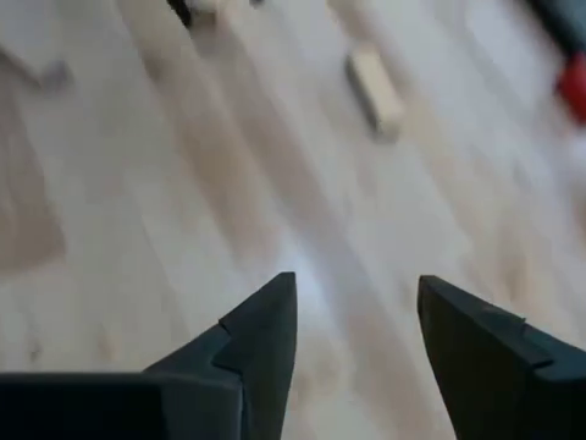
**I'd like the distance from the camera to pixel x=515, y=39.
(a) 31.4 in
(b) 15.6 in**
(b)

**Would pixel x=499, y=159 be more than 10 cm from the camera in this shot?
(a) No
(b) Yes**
(b)

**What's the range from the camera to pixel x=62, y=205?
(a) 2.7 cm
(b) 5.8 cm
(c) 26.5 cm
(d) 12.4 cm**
(c)

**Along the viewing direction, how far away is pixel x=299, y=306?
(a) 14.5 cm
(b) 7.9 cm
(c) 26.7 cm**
(c)

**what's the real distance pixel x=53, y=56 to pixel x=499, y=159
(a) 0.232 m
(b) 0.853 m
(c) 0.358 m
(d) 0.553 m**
(c)

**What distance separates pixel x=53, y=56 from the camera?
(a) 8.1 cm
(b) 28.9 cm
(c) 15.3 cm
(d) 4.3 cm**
(b)

